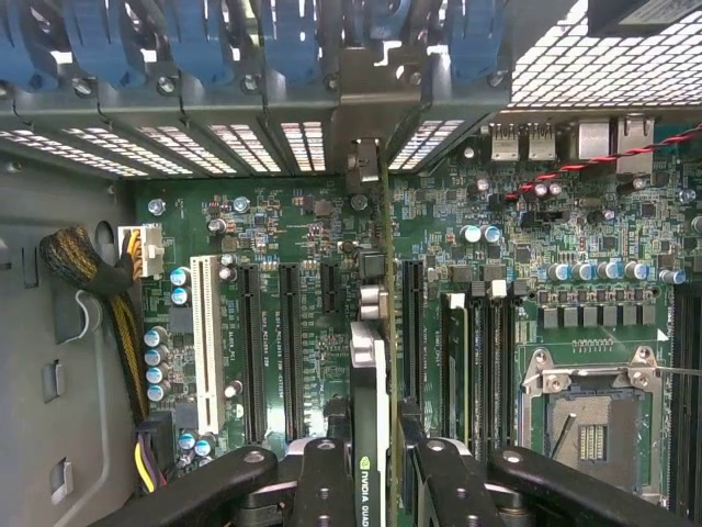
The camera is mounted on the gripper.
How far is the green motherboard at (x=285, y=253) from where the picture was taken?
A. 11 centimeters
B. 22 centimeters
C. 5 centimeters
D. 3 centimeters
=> B
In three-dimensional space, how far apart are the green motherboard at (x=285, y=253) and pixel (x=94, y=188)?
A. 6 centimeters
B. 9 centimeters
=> B
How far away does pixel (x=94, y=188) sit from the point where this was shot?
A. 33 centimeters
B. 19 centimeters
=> B
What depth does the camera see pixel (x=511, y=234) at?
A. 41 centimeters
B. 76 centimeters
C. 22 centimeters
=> C
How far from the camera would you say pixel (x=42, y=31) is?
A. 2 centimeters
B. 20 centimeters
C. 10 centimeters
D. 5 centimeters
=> C
